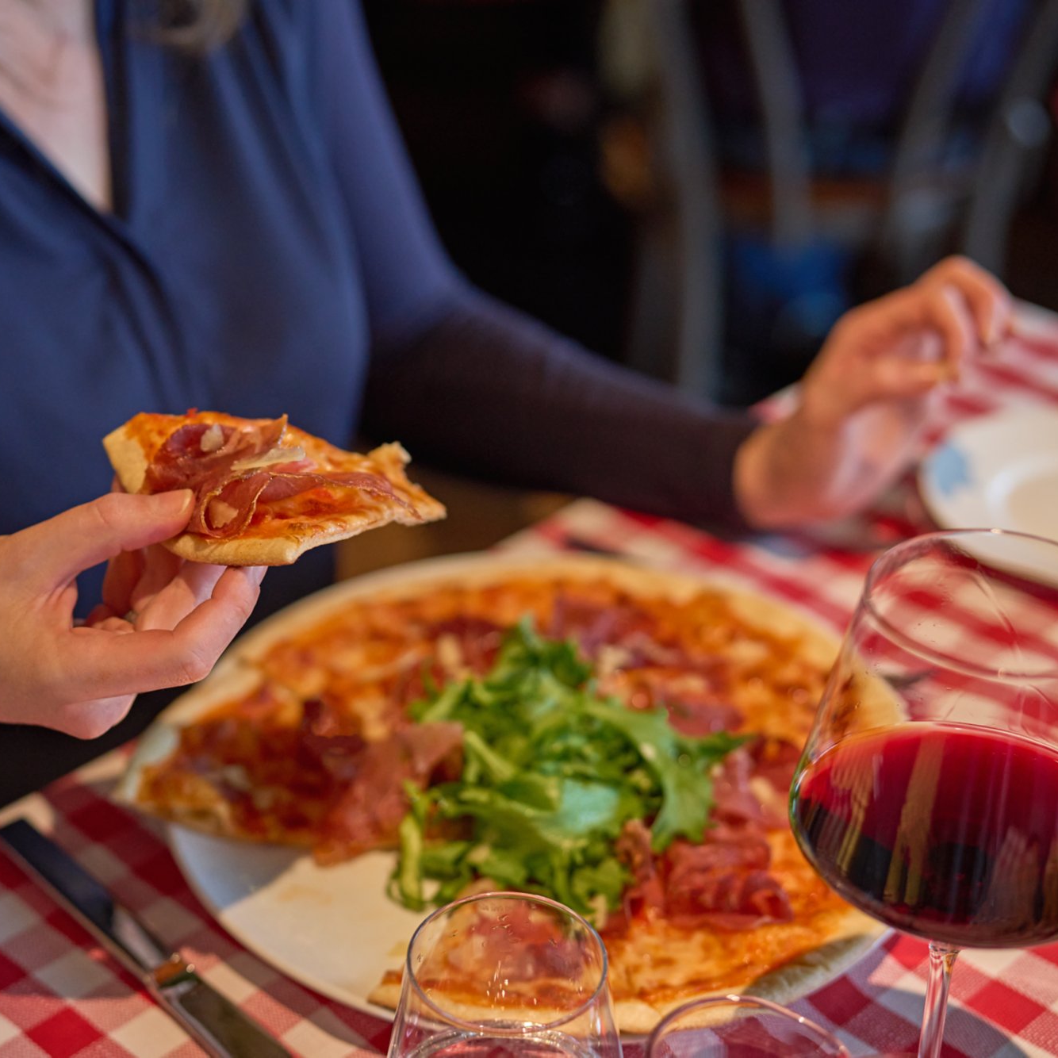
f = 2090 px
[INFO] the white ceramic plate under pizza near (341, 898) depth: 30.1 in
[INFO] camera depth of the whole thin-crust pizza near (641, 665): 34.4 in
